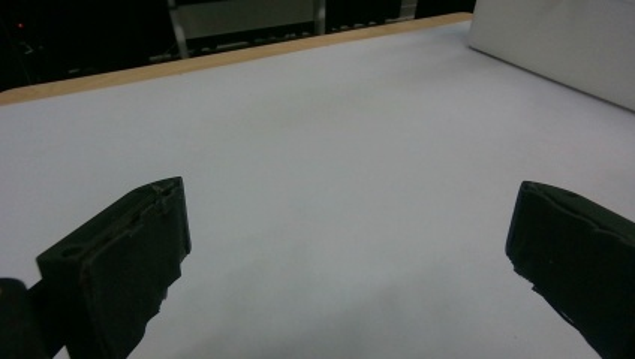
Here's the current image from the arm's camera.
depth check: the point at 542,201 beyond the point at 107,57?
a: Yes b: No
b
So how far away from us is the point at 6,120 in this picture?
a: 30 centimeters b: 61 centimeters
a
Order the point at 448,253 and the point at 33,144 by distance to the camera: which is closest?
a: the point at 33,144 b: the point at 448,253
b
